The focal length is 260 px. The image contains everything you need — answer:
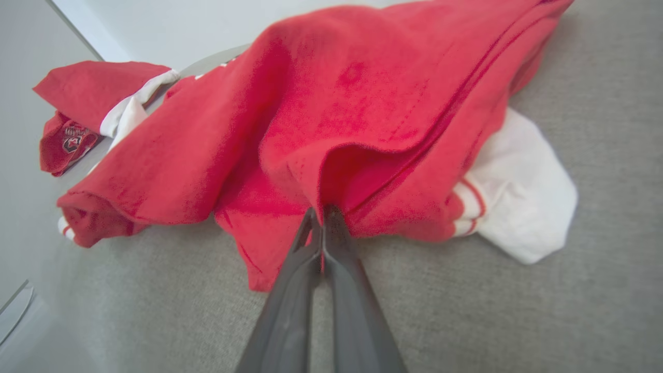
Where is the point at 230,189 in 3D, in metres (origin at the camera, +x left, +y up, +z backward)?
(0.062, 0.010, -0.150)

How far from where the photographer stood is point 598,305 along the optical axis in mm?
77

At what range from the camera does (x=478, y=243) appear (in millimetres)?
101

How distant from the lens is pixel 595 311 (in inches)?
3.01

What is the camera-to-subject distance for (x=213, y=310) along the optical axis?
134 mm

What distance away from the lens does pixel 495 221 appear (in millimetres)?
91

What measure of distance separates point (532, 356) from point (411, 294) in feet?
0.137

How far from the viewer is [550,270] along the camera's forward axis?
0.087 m

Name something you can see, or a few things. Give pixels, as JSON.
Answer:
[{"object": "garment", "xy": [363, 103]}]

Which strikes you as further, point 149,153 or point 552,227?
point 149,153

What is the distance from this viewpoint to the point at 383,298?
10.4 cm

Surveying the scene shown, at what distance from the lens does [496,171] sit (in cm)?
9.6

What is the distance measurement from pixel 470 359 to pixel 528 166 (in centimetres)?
7.5

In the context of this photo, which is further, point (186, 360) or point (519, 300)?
point (186, 360)

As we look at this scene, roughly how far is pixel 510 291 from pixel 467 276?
15 mm

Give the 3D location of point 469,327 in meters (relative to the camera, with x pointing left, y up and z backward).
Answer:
(-0.048, -0.043, -0.088)

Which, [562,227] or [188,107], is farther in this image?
[188,107]

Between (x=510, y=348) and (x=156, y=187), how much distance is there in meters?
0.181
